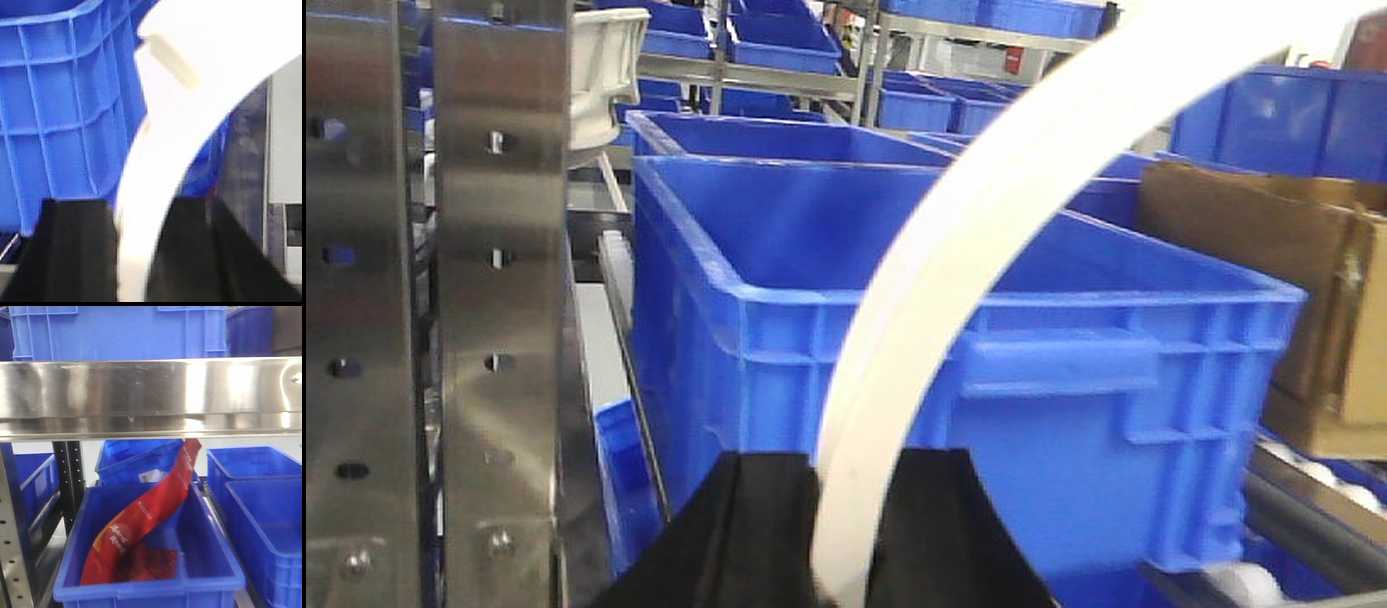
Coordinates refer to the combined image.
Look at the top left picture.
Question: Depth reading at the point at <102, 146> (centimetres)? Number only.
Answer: 44

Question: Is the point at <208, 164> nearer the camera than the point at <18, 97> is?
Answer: no

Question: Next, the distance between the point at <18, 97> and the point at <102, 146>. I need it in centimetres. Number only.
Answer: 7

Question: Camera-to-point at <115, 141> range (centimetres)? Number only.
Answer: 45

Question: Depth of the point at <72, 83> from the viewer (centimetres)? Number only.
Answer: 42

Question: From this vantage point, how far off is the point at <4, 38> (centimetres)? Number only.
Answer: 41

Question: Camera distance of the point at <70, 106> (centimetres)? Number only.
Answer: 43

